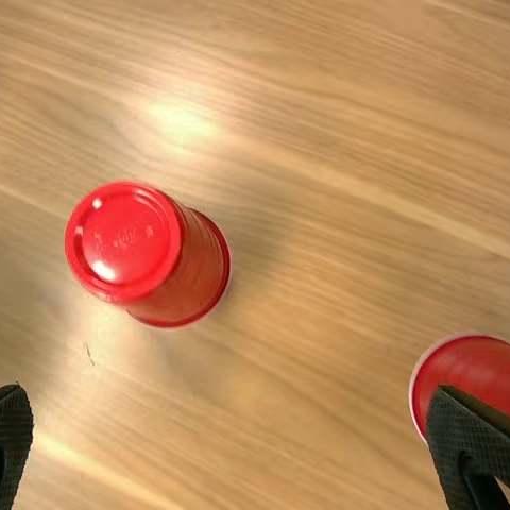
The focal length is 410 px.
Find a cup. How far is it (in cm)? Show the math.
Location: (145, 252)
Endpoints: (120, 305), (175, 201)
Size in the image = √((175 − 120)² + (305 − 201)²) = 118 px
Physical size ≈ 6.0 cm
Distance = focal length × physical size / size in the image = 410 × 6.0 / 118 = 20.8 cm
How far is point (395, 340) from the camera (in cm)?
30.0
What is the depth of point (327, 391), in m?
0.299
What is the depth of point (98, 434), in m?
0.307
